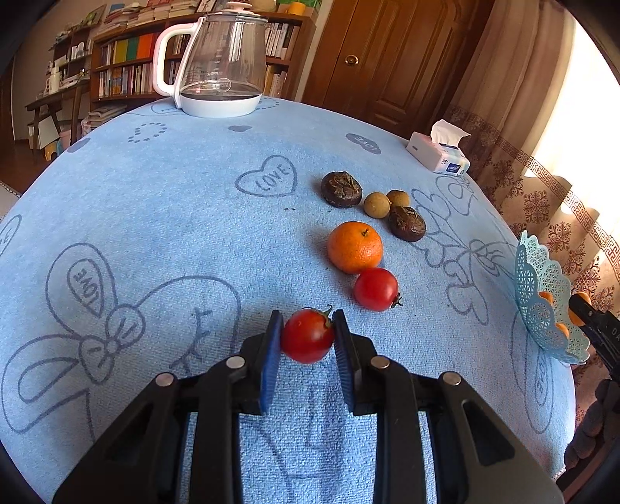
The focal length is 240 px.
camera-to-tomato at (307,335) distance:
10.5 centimeters.
camera-to-point (254,299) distance:
13.9 centimeters.
camera-to-point (490,299) distance:
20.1 centimeters.
camera-to-point (329,203) distance:
22.5 centimeters.
camera-to-point (372,130) distance:
45.5 centimeters.
